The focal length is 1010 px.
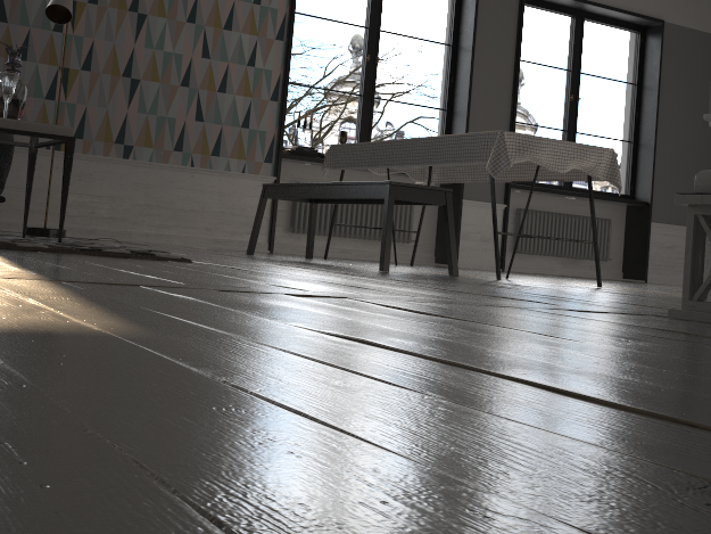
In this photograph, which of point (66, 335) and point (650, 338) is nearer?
point (66, 335)

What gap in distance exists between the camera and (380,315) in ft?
5.83

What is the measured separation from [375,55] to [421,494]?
27.1 ft

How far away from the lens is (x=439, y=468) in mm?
571

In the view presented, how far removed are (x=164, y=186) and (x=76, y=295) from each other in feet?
19.6

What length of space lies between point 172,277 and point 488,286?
6.20 ft

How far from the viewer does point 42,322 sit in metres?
1.14

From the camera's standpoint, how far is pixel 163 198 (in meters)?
7.46

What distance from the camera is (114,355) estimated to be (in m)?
0.92

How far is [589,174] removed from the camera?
5.65 meters

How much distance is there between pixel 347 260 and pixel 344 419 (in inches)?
271

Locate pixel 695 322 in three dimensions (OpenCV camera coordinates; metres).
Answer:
(0.84, 0.14, 2.51)

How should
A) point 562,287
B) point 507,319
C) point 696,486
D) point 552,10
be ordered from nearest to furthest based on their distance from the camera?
point 696,486 → point 507,319 → point 562,287 → point 552,10

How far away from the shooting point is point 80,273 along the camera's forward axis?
227 centimetres

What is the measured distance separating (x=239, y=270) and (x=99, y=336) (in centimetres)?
236

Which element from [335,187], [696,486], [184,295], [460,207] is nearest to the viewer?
[696,486]

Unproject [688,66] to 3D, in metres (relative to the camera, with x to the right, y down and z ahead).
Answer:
(3.40, -2.04, 10.17)

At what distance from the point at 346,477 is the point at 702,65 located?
10609 millimetres

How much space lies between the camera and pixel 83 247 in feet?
12.3

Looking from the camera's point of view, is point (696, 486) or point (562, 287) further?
point (562, 287)

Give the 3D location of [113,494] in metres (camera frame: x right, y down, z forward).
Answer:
(-0.11, 0.10, 0.45)

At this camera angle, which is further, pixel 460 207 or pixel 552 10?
pixel 552 10

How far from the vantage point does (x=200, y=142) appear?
759cm
